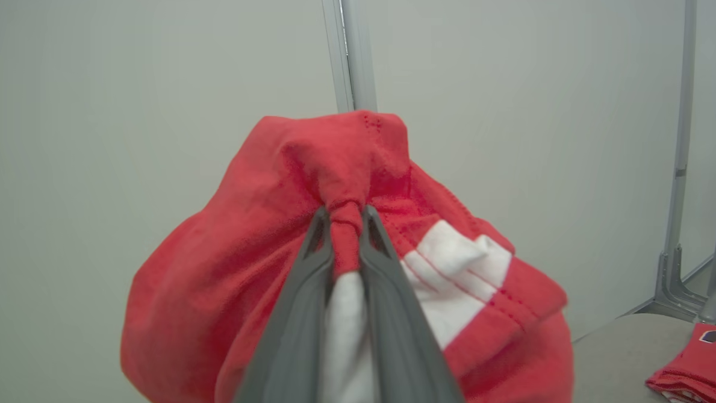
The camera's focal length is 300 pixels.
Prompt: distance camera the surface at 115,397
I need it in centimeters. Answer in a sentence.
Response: From the look of it, the surface at 115,397 is 42.5 cm from the camera.

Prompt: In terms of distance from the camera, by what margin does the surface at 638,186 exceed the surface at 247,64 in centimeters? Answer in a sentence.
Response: The front-to-back separation from the surface at 247,64 back to the surface at 638,186 is 35.0 cm.

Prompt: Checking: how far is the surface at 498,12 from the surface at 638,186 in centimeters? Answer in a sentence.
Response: Taking depth into account, the surface at 498,12 and the surface at 638,186 are 63.0 cm apart.

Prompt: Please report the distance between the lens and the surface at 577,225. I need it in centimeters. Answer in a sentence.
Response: In camera coordinates, the surface at 577,225 has a depth of 71.2 cm.

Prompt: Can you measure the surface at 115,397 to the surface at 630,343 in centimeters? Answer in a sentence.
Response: The straight-line distance between the surface at 115,397 and the surface at 630,343 is 83.5 cm.

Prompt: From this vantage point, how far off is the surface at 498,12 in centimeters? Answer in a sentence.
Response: The surface at 498,12 is at a depth of 52.5 cm.

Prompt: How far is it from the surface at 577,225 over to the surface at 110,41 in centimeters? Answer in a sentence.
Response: Taking depth into account, the surface at 577,225 and the surface at 110,41 are 96.4 cm apart.

